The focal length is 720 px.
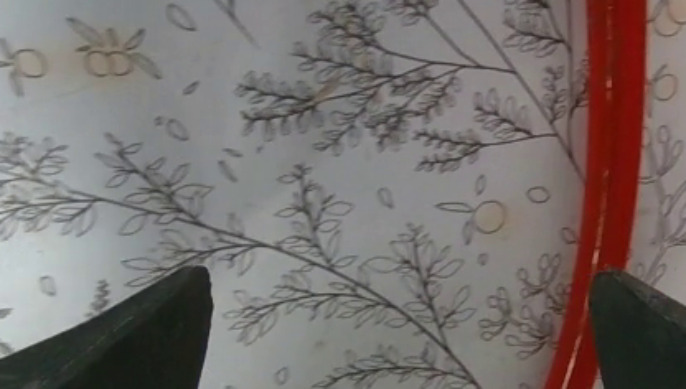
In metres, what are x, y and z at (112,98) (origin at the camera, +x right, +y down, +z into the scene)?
(-0.047, -0.020, 0.151)

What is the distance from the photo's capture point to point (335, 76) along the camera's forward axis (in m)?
0.16

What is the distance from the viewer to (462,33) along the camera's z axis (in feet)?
0.52

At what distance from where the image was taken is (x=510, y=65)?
0.16 m

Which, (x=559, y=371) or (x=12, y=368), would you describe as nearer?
(x=12, y=368)

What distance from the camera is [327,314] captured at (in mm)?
180

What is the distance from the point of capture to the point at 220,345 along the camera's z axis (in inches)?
7.01

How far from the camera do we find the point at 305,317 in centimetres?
17.9

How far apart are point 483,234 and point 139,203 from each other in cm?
8.3

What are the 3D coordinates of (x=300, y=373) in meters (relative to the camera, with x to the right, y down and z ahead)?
(-0.011, 0.046, 0.186)

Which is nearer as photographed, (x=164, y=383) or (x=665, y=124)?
(x=164, y=383)

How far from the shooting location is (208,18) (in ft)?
0.48

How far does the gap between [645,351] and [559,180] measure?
2.90 inches

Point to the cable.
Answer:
(602, 185)

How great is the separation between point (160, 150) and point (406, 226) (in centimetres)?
6.0

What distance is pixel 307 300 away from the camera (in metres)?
0.18

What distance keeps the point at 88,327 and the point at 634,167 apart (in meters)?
0.13

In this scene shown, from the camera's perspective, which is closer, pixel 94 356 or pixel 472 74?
pixel 94 356
